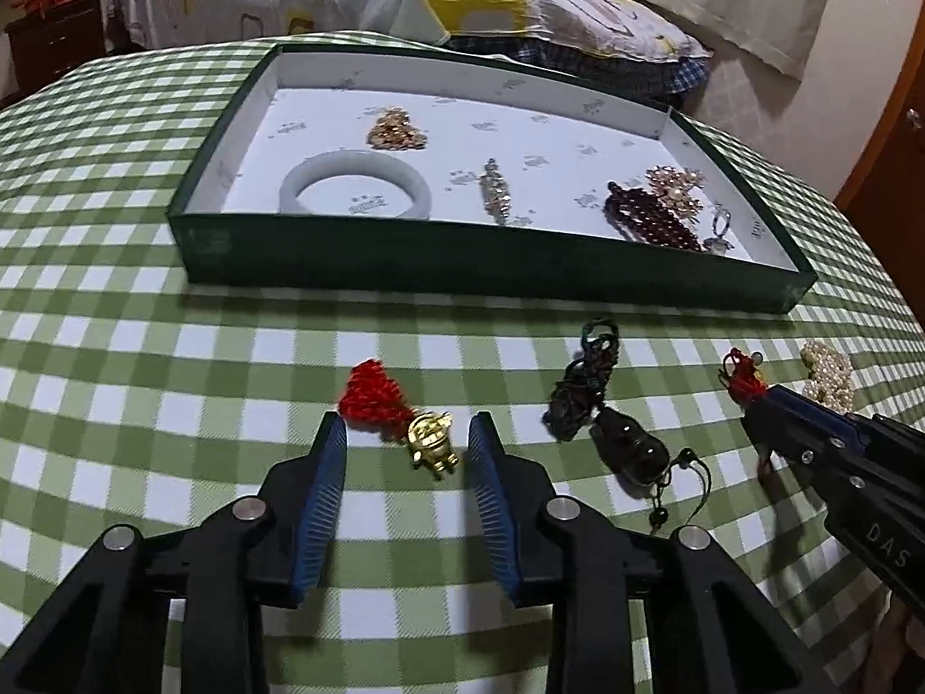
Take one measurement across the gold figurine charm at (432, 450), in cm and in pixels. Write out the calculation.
Real span ≈ 2.1 cm
Edge pixels: (426, 411), (437, 478)
Apparent span = √((437 - 426)² + (478 - 411)²) = 68 px
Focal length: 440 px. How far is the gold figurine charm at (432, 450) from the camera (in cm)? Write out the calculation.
Depth = focal length × real span / apparent span = 440 × 2.1 / 68 = 13.6 cm
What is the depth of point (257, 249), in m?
0.147
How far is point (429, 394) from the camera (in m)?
0.143
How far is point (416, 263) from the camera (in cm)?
15.8
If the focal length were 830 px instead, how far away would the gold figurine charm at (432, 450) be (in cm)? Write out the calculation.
Depth = focal length × real span / apparent span = 830 × 2.1 / 68 = 25.6 cm
